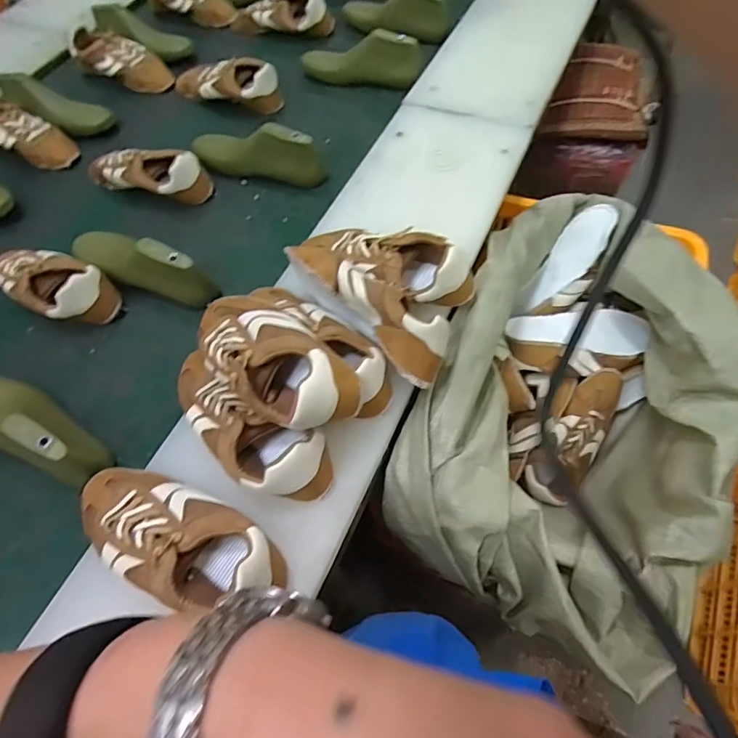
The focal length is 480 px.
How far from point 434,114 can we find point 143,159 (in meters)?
0.52

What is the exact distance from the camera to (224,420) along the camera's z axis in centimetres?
51.9

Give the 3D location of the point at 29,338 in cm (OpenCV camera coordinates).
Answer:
(-50.6, -4.6, 71.3)

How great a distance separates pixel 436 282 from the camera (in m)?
0.59

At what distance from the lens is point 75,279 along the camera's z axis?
2.229 feet

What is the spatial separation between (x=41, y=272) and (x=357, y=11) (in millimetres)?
914

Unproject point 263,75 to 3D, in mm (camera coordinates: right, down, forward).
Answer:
(-207, -573, 937)

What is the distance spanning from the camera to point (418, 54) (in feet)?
3.20

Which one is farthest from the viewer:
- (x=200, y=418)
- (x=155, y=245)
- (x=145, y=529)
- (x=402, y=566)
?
(x=402, y=566)

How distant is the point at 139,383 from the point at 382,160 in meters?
0.53

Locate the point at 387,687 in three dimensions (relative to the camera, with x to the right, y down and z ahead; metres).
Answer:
(0.004, 0.072, 0.108)

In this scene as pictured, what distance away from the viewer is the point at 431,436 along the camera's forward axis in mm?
570

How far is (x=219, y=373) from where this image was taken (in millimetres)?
531

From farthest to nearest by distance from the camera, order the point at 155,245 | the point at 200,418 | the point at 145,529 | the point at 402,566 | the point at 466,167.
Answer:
the point at 402,566
the point at 466,167
the point at 155,245
the point at 200,418
the point at 145,529

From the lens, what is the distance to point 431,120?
2.792 ft

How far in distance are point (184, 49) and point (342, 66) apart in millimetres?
371

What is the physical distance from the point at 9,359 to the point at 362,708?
809 millimetres

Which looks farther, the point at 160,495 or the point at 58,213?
the point at 58,213

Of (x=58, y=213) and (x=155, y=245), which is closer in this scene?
(x=155, y=245)

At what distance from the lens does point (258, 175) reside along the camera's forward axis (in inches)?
34.06

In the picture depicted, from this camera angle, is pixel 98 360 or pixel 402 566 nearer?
pixel 98 360

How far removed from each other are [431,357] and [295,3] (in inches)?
40.37

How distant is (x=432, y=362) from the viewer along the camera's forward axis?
1.777 feet
